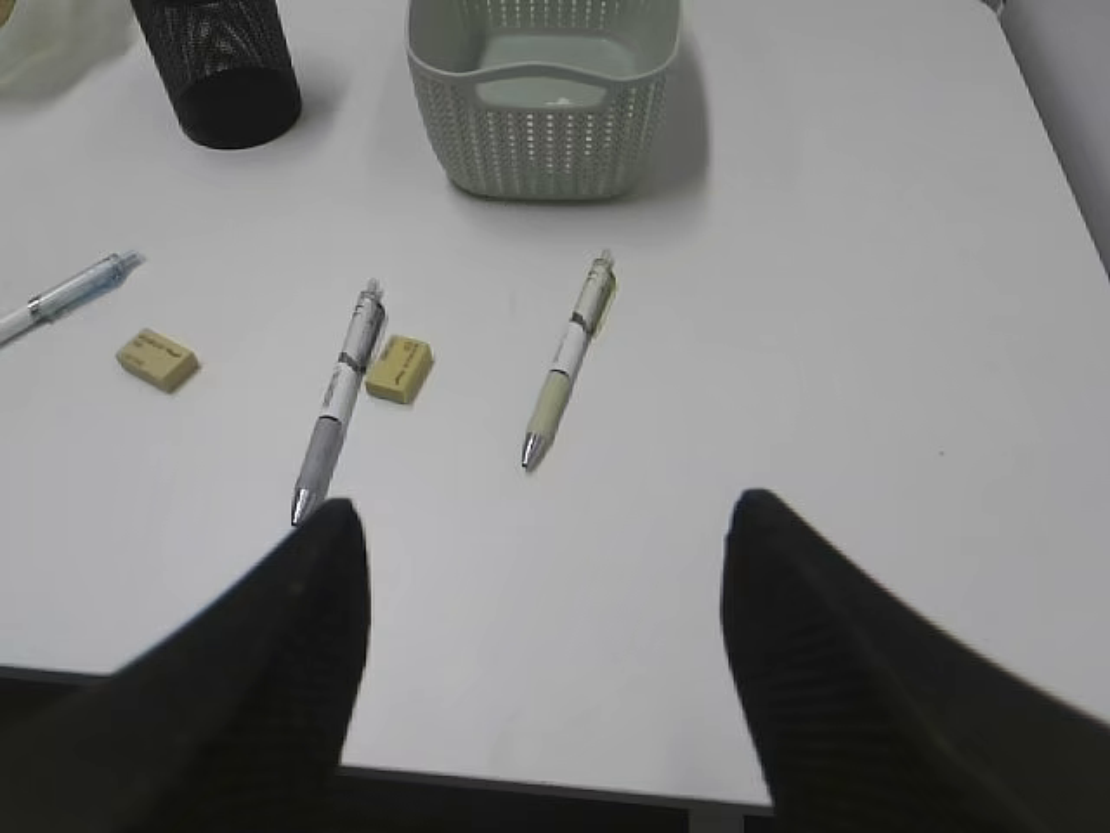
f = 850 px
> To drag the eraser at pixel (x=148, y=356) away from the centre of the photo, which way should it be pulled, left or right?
left
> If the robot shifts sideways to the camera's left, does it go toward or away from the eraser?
toward
